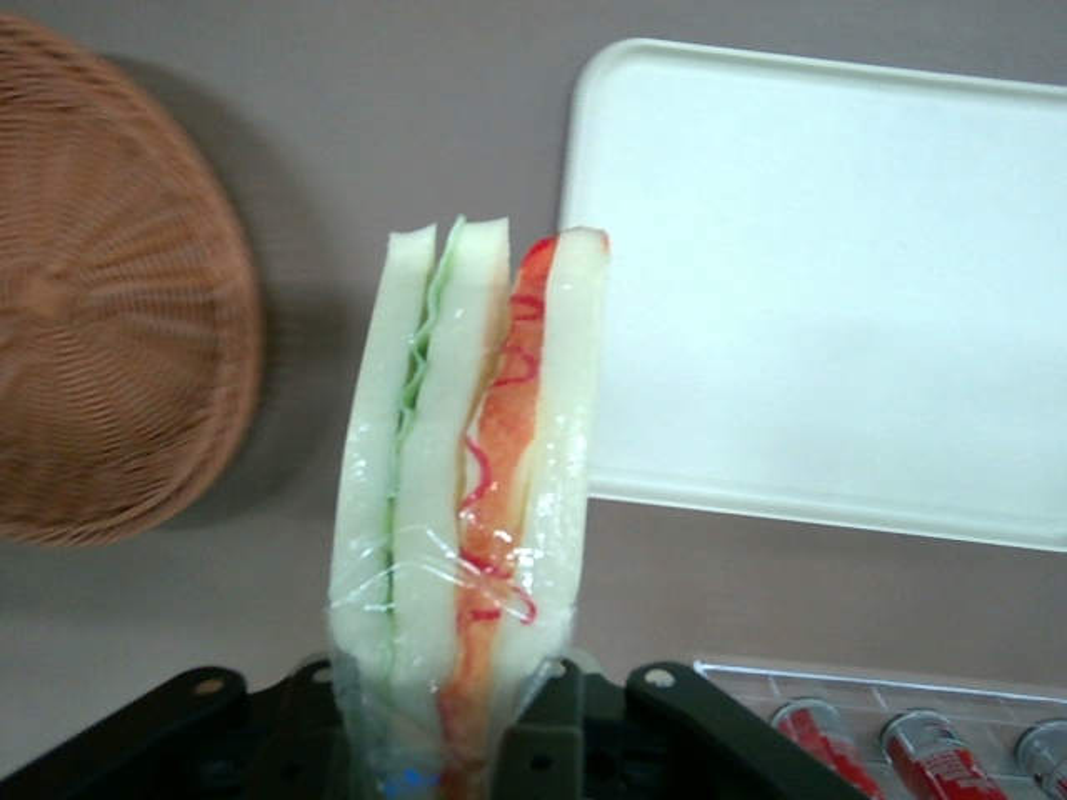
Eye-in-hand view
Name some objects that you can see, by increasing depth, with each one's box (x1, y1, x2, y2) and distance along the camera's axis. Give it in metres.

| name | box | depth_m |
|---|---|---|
| white tray | [562, 40, 1067, 550] | 0.384 |
| brown wicker basket | [0, 15, 263, 545] | 0.391 |
| red soda can | [880, 710, 1009, 800] | 0.451 |

